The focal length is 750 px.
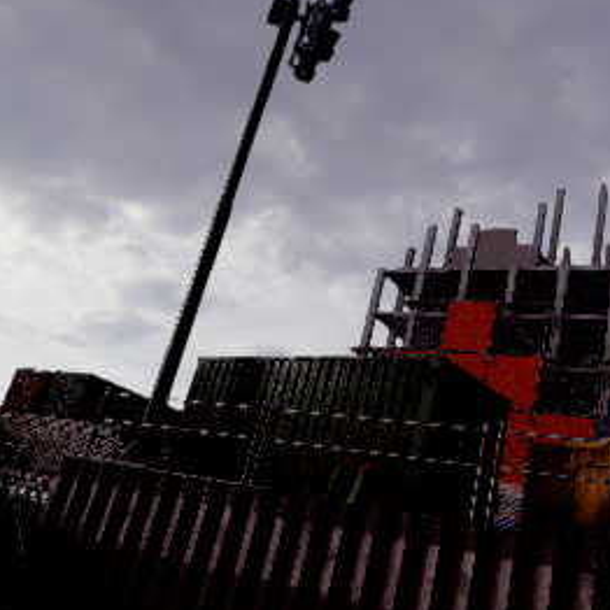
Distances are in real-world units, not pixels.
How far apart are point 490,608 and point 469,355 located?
45.2m

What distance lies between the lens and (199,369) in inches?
630

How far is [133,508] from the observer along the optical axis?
505 inches

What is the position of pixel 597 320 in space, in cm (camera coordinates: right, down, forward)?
(2102, 109, 5129)

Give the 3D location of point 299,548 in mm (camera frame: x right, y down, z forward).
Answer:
(-30, 3440, 10864)

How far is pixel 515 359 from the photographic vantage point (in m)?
51.0

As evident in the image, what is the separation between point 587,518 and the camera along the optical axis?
1061 centimetres

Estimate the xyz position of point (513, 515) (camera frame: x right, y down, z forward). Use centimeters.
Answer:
(623, 624, 2179)

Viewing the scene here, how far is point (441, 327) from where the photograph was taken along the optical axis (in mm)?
60862

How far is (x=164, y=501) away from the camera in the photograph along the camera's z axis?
496 inches

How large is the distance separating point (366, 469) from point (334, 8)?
10986mm

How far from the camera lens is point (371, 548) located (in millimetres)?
10173

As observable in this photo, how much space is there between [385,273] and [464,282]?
25.8ft

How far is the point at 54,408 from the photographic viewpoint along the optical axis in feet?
120

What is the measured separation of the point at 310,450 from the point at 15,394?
29.2m

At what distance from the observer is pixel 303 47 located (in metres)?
18.1
